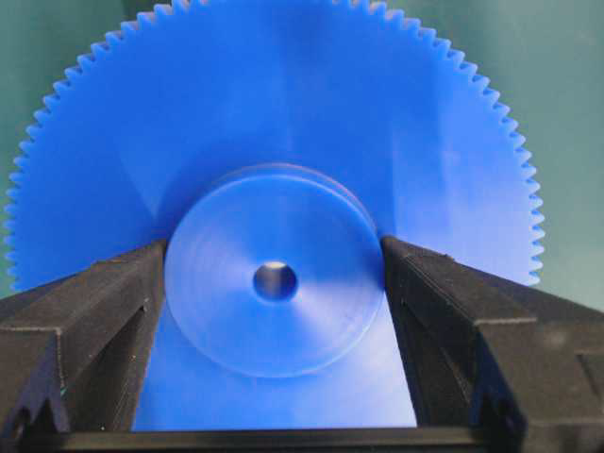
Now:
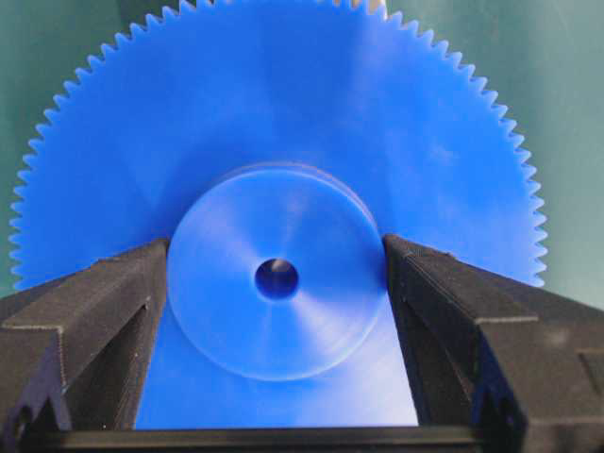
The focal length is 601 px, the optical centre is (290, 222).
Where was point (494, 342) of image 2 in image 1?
on the gripper
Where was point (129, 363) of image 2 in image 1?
on the gripper
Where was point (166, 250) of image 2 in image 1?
moved
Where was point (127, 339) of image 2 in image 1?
on the gripper
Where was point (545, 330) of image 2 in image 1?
on the gripper
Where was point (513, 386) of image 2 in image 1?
on the gripper
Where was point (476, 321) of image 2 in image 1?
on the gripper
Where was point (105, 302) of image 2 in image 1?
on the gripper
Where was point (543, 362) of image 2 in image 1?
on the gripper
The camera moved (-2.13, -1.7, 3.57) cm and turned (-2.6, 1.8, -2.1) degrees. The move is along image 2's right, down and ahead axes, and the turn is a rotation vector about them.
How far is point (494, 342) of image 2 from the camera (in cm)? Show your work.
Match in image 1: it moves with the camera, so can't triangulate
Estimated depth: about 9.1 cm
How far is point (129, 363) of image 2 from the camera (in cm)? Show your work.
Match in image 1: it moves with the camera, so can't triangulate
Estimated depth: about 13.6 cm
